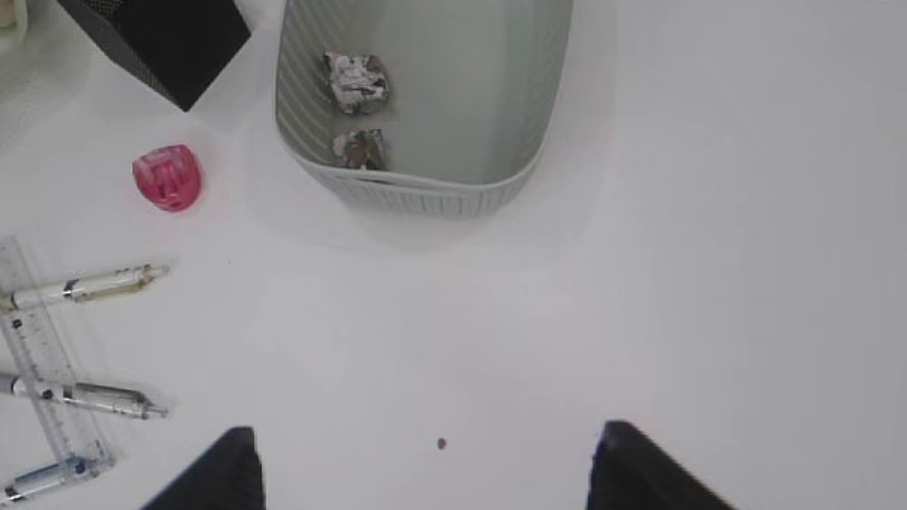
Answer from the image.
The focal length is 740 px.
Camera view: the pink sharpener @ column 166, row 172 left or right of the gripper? Left
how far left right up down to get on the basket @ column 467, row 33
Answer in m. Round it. Right 0.04 metres; up 0.02 metres
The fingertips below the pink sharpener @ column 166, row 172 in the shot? Yes
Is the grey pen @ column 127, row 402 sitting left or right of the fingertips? Left
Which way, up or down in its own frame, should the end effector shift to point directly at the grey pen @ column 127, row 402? Down
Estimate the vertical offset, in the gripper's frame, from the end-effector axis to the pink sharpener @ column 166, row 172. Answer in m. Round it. Down 0.05 metres
